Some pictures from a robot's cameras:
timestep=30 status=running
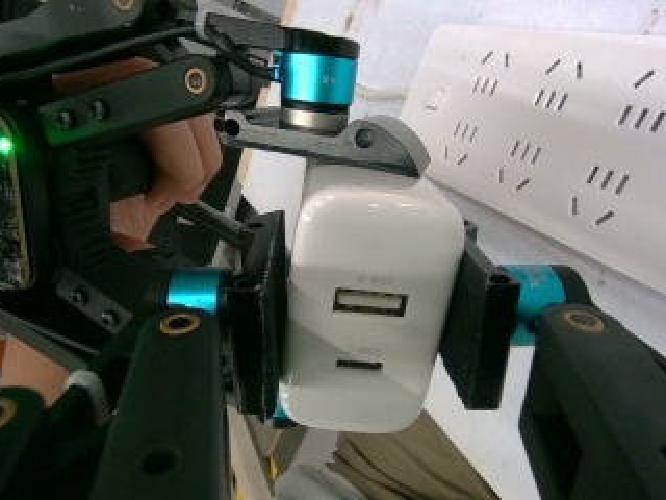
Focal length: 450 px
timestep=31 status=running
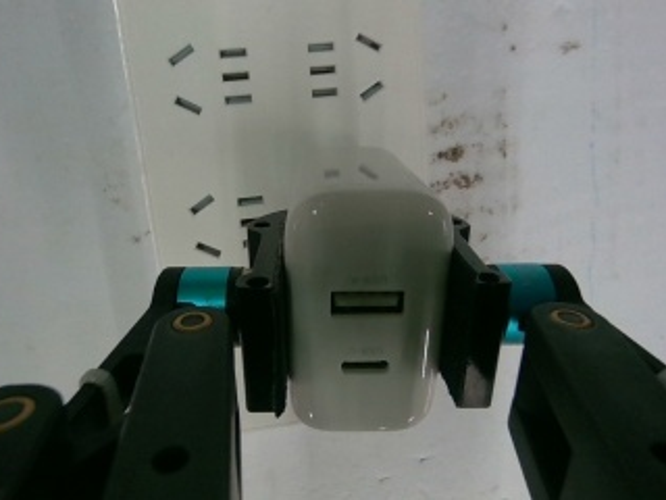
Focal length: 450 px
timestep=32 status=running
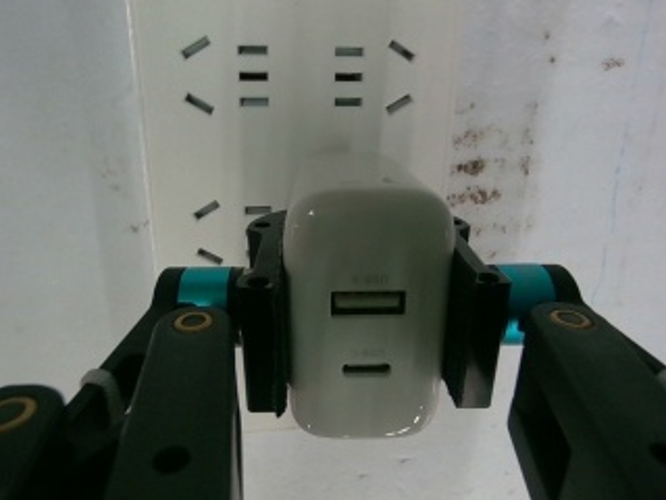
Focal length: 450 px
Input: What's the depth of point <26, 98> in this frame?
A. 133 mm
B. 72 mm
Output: A.
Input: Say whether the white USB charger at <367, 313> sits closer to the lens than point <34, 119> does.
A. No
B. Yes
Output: B.
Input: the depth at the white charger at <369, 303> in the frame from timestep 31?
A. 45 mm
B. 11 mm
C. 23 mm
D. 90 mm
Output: D.
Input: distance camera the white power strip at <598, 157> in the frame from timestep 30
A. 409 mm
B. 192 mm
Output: B.
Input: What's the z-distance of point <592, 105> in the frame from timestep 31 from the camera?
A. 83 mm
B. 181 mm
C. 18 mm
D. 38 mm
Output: B.
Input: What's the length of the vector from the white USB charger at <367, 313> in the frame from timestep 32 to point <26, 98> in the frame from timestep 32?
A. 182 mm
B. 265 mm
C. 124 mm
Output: C.
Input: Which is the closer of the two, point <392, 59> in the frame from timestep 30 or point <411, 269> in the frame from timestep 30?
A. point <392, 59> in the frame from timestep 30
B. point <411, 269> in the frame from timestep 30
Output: B.
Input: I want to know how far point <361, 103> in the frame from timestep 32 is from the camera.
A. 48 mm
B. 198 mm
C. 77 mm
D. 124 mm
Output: D.
